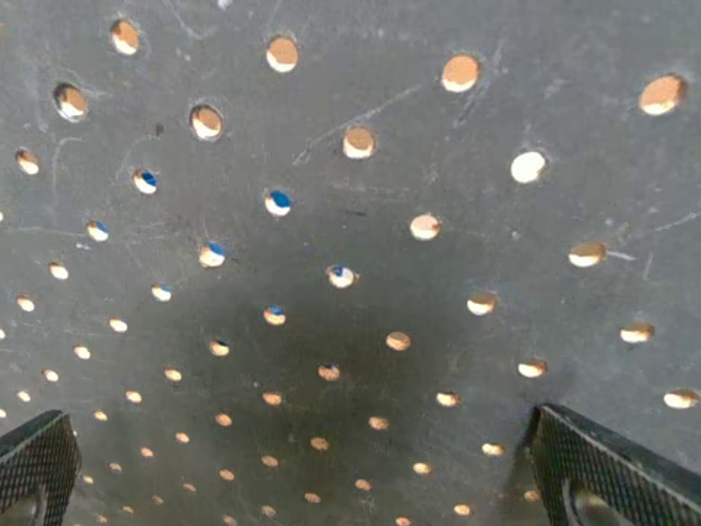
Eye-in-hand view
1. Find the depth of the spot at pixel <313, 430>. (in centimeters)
approximately 11.6 centimeters
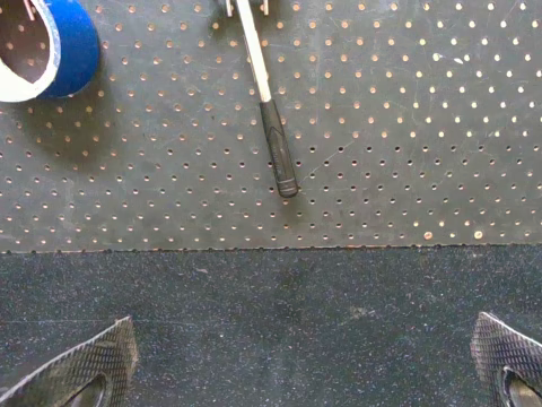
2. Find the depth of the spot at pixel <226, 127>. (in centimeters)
approximately 32.7 centimeters
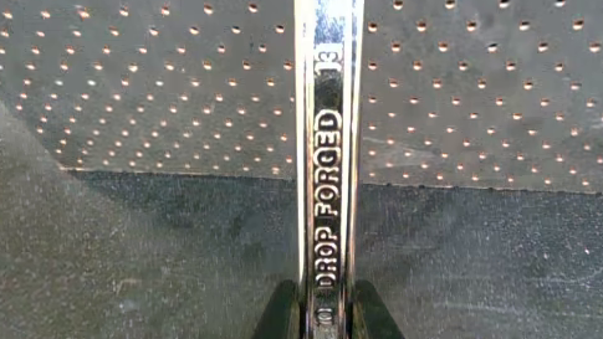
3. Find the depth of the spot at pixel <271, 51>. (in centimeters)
approximately 23.9 centimeters
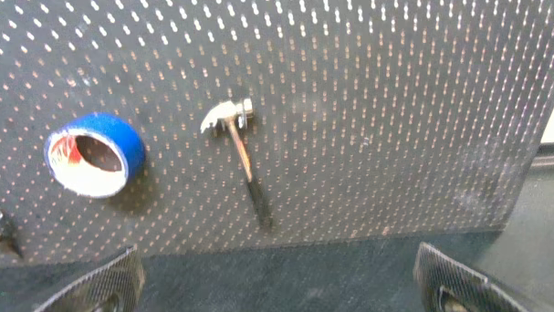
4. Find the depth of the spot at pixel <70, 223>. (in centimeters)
approximately 44.5 centimeters
